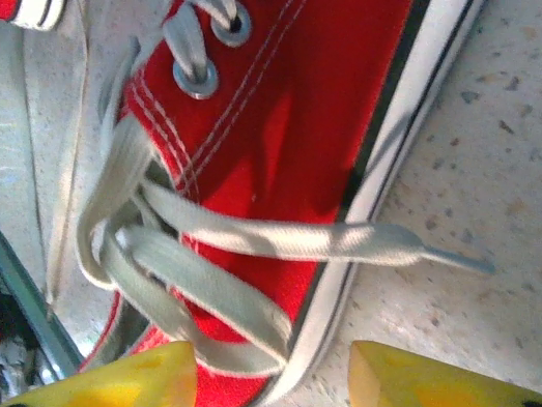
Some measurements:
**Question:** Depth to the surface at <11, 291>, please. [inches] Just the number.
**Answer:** 15.3

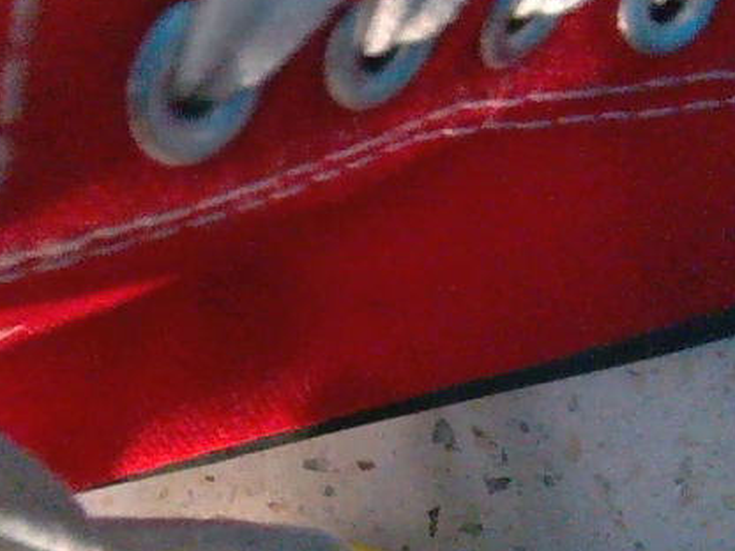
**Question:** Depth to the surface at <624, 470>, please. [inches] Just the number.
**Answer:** 3.8

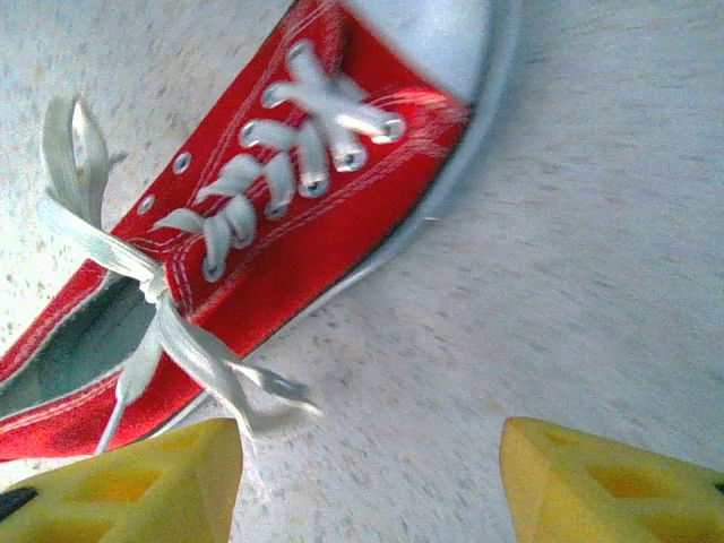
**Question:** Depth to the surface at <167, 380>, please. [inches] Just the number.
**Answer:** 5.8

